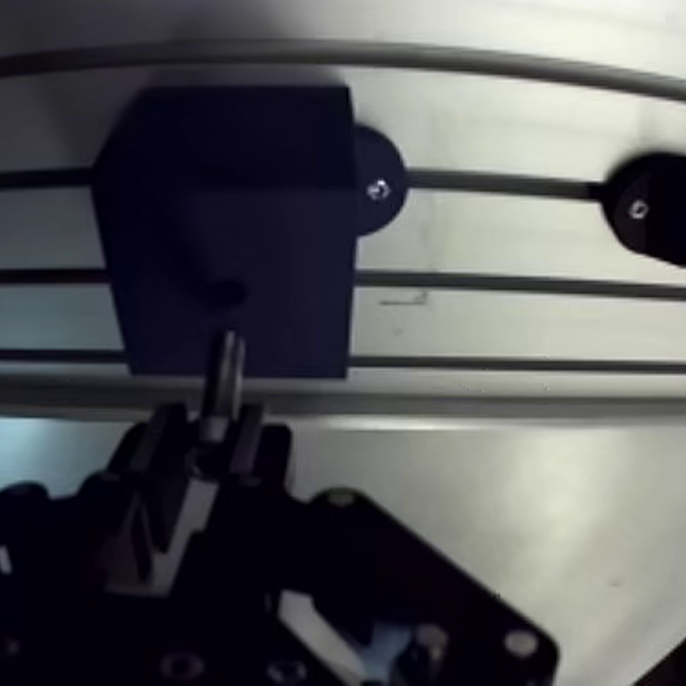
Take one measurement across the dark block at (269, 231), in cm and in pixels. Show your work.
Real size: about 7.6 cm
Edges: (99, 231), (365, 231)
Apparent size = 365 - 99 = 266 px
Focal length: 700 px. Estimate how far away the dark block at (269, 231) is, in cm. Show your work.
Distance from the camera = focal length * real size / apparent size = 700 * 7.6 / 266 = 20.0 cm
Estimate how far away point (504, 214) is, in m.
0.270
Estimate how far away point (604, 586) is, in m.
0.489
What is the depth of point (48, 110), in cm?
23.1
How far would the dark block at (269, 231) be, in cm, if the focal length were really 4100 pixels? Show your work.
Distance from the camera = focal length * real size / apparent size = 4100 * 7.6 / 266 = 117.1 cm
